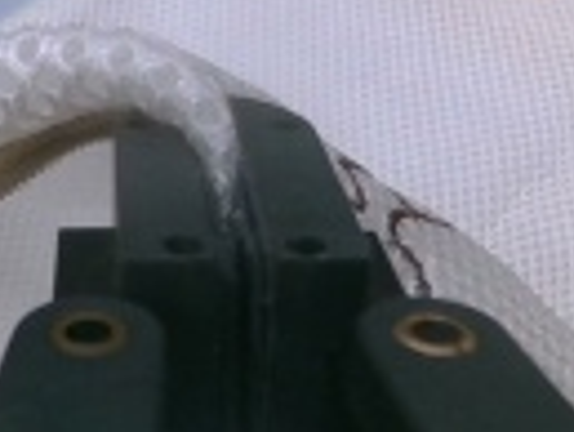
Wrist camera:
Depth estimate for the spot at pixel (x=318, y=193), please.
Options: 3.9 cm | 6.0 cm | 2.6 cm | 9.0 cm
9.0 cm
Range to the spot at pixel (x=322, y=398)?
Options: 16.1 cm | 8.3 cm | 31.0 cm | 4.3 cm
8.3 cm
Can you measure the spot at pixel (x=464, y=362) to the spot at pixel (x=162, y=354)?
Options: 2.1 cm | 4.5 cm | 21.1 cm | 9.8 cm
2.1 cm
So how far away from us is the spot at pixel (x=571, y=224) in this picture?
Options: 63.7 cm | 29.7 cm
29.7 cm
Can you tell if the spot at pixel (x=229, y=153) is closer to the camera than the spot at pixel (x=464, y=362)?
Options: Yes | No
No
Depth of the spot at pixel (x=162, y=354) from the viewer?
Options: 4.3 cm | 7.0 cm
7.0 cm
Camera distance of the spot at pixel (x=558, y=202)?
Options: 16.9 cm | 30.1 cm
30.1 cm
